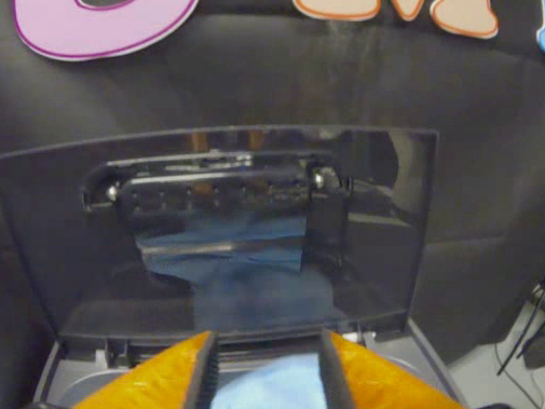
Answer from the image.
[request] Estimate depth: the washing machine at (418, 350).
[reply] 29.4 centimetres or so.
[request] What is the distance between the camera and the spot at (432, 247)?
[reply] The spot at (432, 247) sits about 53.6 centimetres away.
[request] How far is the spot at (237, 125) from where the picture was taken?
[reply] 40.7 centimetres.
[request] The washing machine at (418, 350) to the spot at (258, 107), how far?
[reply] Estimated: 34.9 centimetres.
